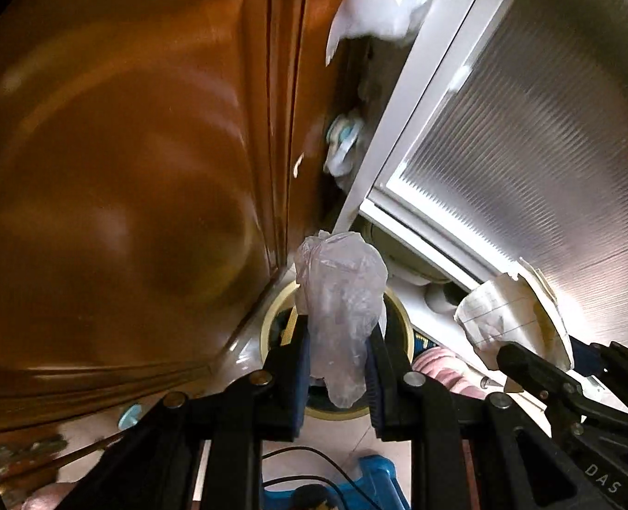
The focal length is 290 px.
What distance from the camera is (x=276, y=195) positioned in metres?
0.270

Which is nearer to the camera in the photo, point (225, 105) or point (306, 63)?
point (225, 105)

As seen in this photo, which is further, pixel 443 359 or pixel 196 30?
pixel 443 359

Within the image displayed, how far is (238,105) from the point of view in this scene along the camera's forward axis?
130 mm

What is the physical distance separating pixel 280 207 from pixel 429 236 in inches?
6.39

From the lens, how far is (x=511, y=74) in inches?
4.43

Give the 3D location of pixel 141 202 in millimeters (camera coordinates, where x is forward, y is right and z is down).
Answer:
(113, -80, -24)

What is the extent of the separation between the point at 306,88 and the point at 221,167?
3.09 inches

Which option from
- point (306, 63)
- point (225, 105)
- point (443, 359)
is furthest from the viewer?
point (443, 359)

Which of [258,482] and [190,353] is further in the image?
[190,353]

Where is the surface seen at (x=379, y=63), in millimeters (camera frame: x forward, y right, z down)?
(203, 55, -167)

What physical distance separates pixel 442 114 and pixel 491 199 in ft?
0.287

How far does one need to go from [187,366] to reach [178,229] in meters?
0.270

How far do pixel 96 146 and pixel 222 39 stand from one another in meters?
0.063

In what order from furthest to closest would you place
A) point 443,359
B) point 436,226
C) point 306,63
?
point 443,359
point 436,226
point 306,63

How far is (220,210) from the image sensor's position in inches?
7.61

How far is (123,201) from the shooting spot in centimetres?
10.2

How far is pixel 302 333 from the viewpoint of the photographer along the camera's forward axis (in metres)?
0.097

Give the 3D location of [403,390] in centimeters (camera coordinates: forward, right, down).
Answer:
(6.8, 2.4, 3.7)

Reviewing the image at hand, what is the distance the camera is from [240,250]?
28.4 centimetres

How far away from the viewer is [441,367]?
1.766 feet

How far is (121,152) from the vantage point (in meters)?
0.084

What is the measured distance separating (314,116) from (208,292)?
19.6 centimetres
